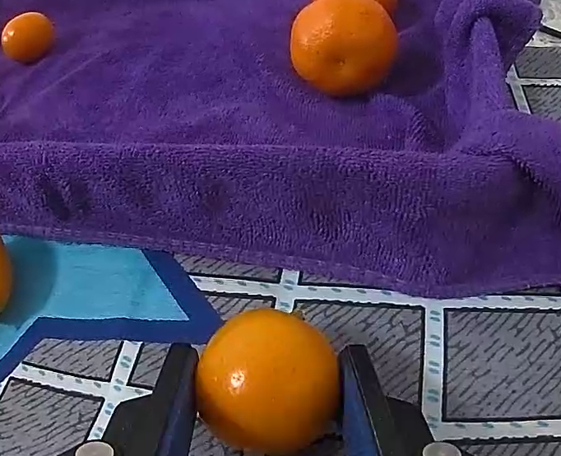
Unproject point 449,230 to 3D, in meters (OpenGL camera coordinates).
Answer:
(0.044, -0.001, -0.128)

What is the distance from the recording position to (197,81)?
8.75 inches

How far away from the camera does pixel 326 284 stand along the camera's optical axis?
0.482 feet

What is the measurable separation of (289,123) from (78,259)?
0.092 meters

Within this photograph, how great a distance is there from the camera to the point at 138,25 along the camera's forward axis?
0.278 meters

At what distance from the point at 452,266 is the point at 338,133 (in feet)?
0.229

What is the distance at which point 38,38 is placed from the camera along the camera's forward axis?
26.1cm

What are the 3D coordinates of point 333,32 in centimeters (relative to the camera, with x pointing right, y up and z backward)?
(2.0, 7.2, -17.7)

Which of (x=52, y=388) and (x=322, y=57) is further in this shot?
(x=322, y=57)

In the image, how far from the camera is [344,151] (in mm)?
128

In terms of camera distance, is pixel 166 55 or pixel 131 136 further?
pixel 166 55

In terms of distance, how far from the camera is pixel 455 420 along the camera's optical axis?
0.372 ft

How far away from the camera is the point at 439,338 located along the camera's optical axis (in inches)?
5.09

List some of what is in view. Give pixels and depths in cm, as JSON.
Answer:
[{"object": "orange", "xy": [266, 382], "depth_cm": 10.0}]

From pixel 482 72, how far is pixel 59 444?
0.560 feet

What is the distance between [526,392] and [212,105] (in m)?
0.160

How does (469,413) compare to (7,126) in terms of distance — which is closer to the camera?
(469,413)

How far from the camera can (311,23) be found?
18.2cm
